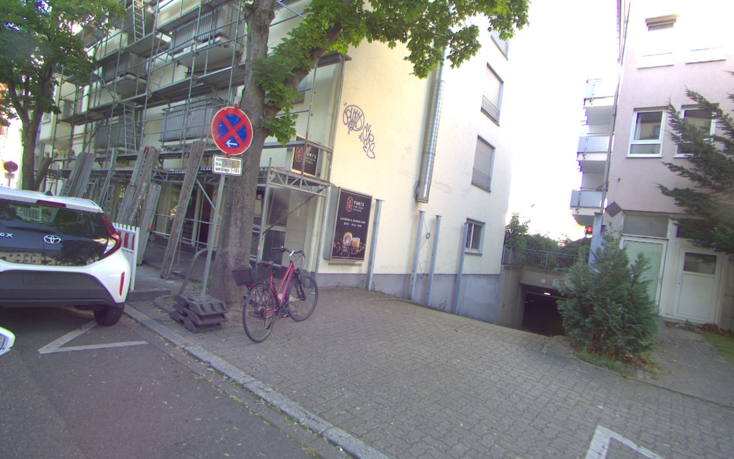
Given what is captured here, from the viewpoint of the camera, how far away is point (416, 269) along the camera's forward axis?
1151 cm

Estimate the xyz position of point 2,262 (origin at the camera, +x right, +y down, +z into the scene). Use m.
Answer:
(-3.62, 0.22, 3.74)

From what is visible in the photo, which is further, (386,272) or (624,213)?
(624,213)

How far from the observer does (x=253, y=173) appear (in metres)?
5.73

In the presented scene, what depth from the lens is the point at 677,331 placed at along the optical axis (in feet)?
31.8

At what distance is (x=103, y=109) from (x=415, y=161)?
13.7 meters

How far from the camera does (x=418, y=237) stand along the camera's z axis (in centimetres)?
1147

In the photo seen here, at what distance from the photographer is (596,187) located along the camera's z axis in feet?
70.8

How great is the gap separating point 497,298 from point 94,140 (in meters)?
21.5

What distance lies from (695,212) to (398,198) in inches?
282

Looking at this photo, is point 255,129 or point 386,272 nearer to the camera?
point 255,129

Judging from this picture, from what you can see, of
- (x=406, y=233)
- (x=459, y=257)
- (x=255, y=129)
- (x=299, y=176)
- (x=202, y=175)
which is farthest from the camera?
(x=459, y=257)

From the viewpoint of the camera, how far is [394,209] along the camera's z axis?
10688 mm

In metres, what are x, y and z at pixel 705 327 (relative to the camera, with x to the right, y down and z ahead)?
(9.30, 2.34, 10.43)

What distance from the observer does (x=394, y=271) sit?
435 inches

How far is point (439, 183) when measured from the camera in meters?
12.6

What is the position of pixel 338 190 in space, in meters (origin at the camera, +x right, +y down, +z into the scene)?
(-0.69, -1.08, 8.58)

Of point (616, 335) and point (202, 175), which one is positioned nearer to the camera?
point (616, 335)

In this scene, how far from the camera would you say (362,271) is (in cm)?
988

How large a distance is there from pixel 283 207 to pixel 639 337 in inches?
306

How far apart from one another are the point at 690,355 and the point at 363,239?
681 centimetres

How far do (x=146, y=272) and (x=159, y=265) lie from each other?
610mm

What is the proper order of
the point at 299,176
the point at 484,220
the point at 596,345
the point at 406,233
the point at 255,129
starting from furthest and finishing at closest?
the point at 484,220 → the point at 406,233 → the point at 299,176 → the point at 596,345 → the point at 255,129
